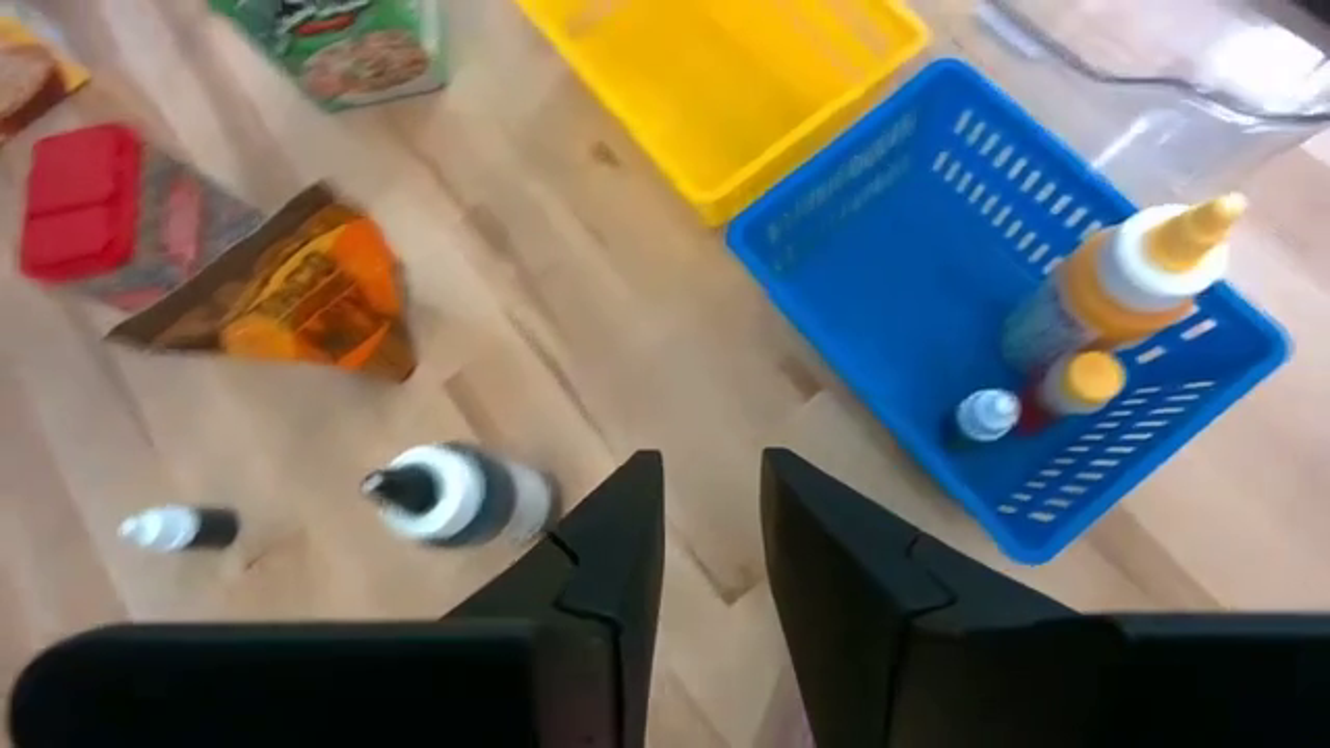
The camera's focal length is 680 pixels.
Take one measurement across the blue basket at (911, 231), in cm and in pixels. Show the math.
True size ≈ 11.3 cm
Edges: (876, 412), (1117, 192)
Size in the image = √((1117 − 876)² + (412 − 192)²) = 326 px
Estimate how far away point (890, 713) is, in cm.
6.3
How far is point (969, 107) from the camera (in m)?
0.256
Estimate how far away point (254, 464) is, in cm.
31.5
